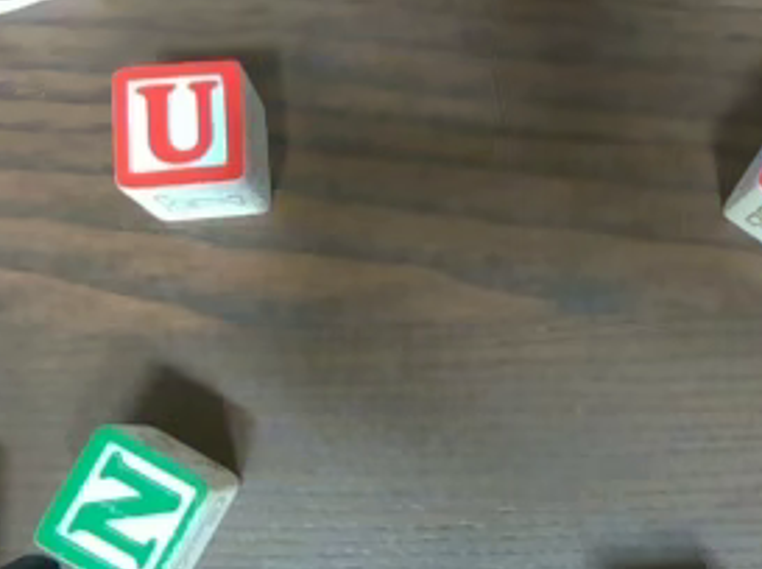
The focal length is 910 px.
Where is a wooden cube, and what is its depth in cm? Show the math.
Position in the image: (191, 118)
Edges: (188, 62), (194, 218)
Size in the image = sqrt((194 - 188)^2 + (218 - 62)^2) = 156 px
Actual size ≈ 3.8 cm
Depth = focal length * actual size / size in the image = 910 * 3.8 / 156 = 22.2 cm
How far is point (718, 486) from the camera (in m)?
0.233
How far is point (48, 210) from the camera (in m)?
0.237
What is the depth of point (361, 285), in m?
0.237
